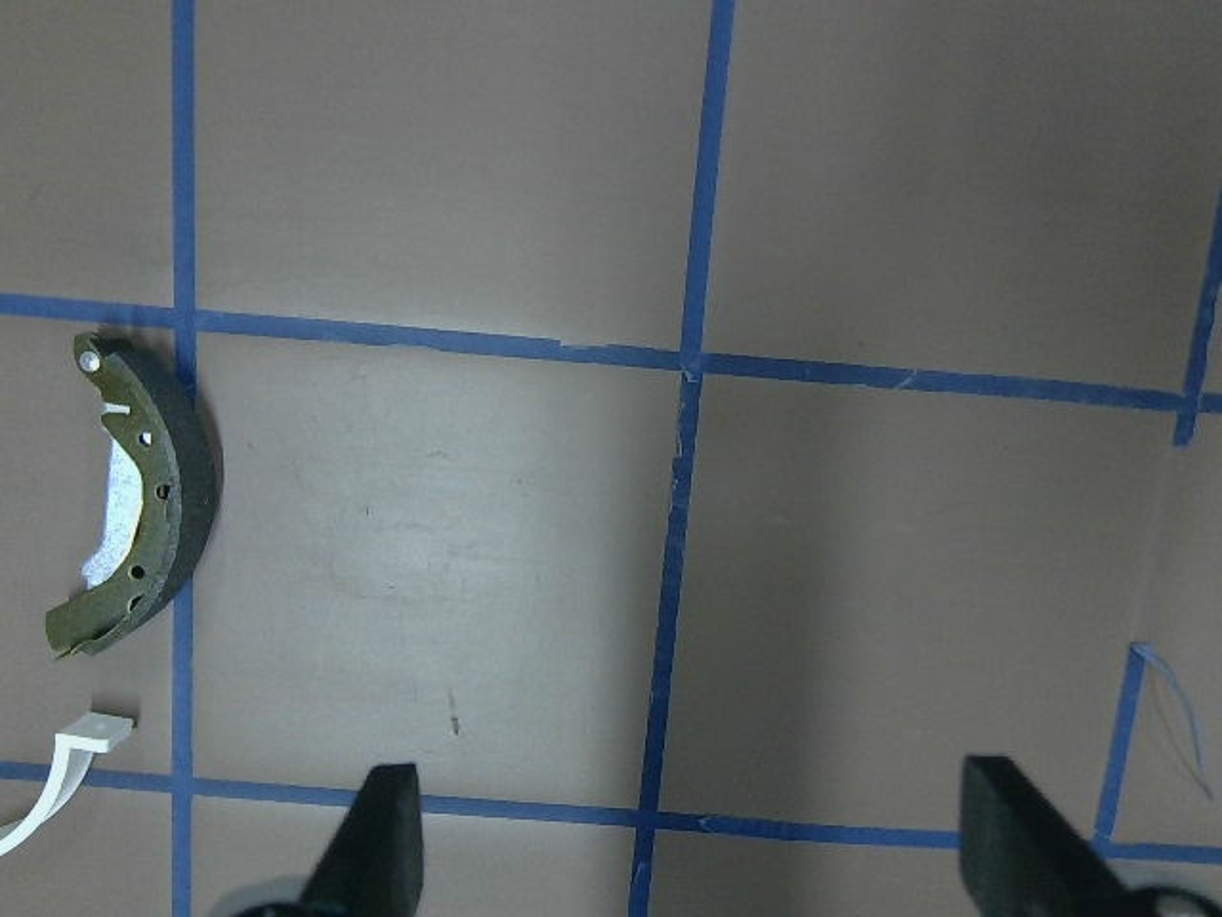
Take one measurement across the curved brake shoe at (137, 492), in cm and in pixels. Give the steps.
Real size ≈ 13.2 cm
Edge pixels: (123, 635), (152, 356)
Size in pixels = sqrt((152 - 123)^2 + (635 - 356)^2) = 281 px
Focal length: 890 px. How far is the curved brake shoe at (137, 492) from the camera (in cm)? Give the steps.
Distance = focal length * real size / size in pixels = 890 * 13.2 / 281 = 41.8 cm
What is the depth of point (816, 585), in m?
0.440
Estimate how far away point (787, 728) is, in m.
0.453
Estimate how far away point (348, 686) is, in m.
0.447
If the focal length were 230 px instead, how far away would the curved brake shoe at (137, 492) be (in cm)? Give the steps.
Distance = focal length * real size / size in pixels = 230 * 13.2 / 281 = 10.8 cm
